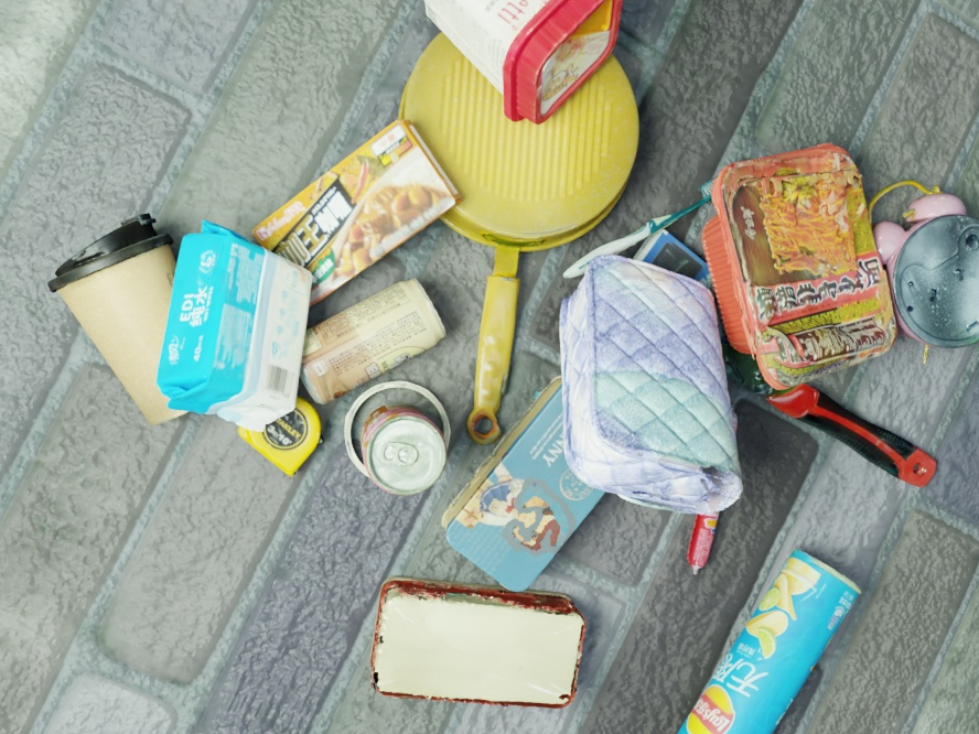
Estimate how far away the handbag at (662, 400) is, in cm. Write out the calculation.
Edge pixels: (650, 264), (650, 507)
True span ~ 18.8 cm
Apparent span = 507 - 264 = 243 px
Focal length ~ 1010 px
Distance from the camera = focal length * true span / apparent span = 1010 * 18.8 / 243 = 78.1 cm
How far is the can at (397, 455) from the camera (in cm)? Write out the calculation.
Edge pixels: (403, 405), (403, 495)
True span ~ 6.7 cm
Apparent span = 495 - 405 = 90 px
Distance from the camera = focal length * true span / apparent span = 1010 * 6.7 / 90 = 75.2 cm
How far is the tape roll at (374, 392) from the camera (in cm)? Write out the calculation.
Edge pixels: (343, 428), (451, 428)
True span ~ 8.9 cm
Apparent span = 451 - 343 = 108 px
Distance from the camera = focal length * true span / apparent span = 1010 * 8.9 / 108 = 83.2 cm
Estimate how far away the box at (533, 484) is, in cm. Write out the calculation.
Edge pixels: (562, 396), (446, 540)
True span ~ 15.2 cm
Apparent span = sqrt((562 - 446)**2 + (540 - 396)**2) = 185 px
Distance from the camera = focal length * true span / apparent span = 1010 * 15.2 / 185 = 83.0 cm
